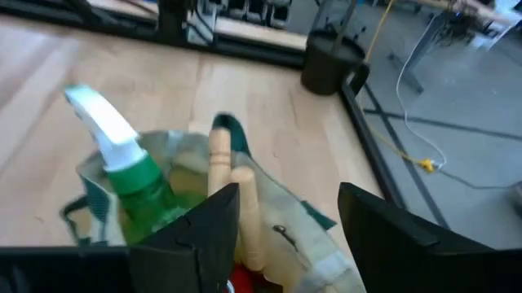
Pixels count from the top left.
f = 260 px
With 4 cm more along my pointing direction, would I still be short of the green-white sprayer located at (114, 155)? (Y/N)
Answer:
Y
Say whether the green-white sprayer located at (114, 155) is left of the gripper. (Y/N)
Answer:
Y
